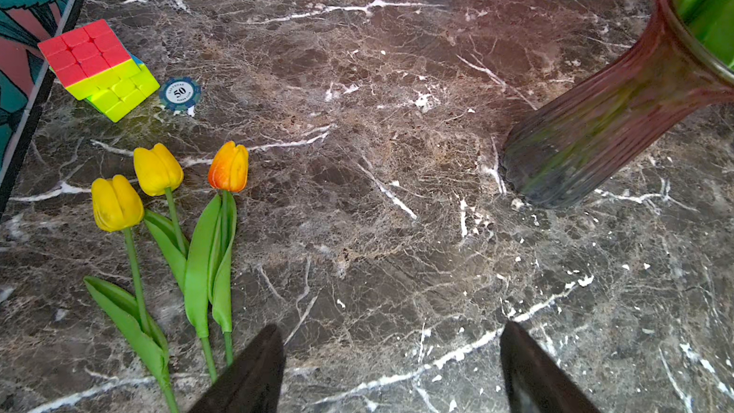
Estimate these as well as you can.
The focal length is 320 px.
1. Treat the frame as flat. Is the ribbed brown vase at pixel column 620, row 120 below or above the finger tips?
Above.
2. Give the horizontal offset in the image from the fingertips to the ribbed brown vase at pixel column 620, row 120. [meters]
0.183 meters right.
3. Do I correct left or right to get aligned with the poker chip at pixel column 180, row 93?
Left.
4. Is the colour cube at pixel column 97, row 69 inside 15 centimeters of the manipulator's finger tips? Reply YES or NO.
NO.
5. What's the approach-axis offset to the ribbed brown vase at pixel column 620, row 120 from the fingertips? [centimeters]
17.4 centimeters.
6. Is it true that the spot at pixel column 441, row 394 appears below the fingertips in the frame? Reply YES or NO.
YES.
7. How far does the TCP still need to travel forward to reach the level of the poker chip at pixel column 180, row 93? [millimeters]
274 millimeters.
